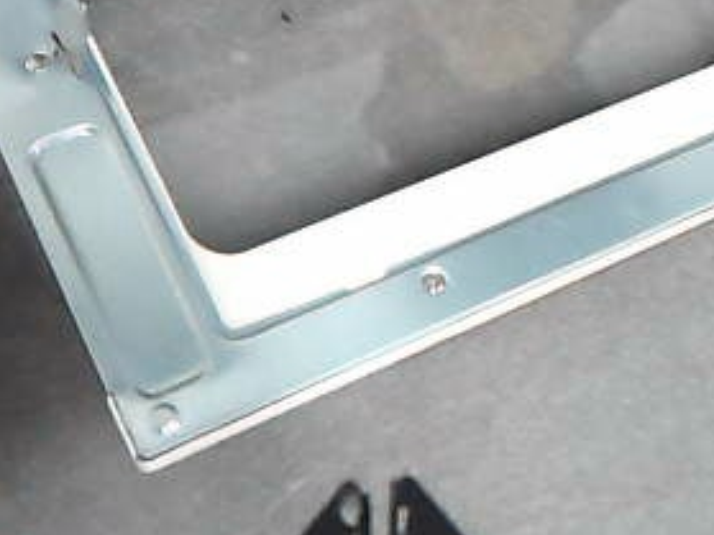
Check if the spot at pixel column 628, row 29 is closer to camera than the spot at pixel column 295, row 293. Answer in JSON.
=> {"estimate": false}
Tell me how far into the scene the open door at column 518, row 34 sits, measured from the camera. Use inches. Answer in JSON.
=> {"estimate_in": 14.9}
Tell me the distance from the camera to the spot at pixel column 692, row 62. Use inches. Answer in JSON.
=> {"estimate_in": 15.3}
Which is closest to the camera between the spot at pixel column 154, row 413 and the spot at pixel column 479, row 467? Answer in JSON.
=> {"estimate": "spot at pixel column 154, row 413"}
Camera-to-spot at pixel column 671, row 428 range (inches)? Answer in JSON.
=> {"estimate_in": 13.4}
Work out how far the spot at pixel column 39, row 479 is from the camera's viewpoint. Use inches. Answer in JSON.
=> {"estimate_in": 11.9}
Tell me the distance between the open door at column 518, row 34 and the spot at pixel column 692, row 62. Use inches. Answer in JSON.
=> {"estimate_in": 2.4}
